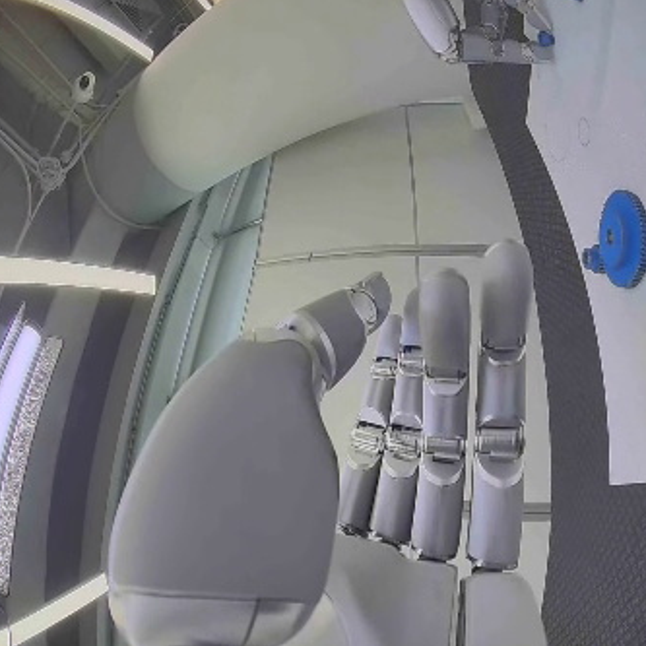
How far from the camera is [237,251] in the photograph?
1.917 metres

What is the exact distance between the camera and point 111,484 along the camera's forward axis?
134.4cm

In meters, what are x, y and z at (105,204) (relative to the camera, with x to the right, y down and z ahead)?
(-1.560, -0.770, 1.516)

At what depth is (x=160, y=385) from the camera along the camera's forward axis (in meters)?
1.709

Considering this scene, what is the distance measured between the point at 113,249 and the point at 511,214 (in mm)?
2516

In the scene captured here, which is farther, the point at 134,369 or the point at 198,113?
the point at 134,369

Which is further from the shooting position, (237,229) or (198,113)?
(237,229)

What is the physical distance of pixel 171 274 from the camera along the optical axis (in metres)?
1.722

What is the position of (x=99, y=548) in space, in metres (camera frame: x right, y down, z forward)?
(-1.666, 1.236, 1.208)

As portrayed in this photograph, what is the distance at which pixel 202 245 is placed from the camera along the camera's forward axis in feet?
6.508

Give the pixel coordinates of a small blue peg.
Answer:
(542, 35)

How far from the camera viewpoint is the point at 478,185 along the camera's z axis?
1159mm

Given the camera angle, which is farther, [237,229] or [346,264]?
[237,229]

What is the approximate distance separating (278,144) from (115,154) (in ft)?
3.426

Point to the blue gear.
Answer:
(623,227)

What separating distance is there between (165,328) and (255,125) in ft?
4.168

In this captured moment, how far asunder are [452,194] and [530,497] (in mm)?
1117

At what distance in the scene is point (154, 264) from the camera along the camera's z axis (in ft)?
5.538

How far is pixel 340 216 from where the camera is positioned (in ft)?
4.633
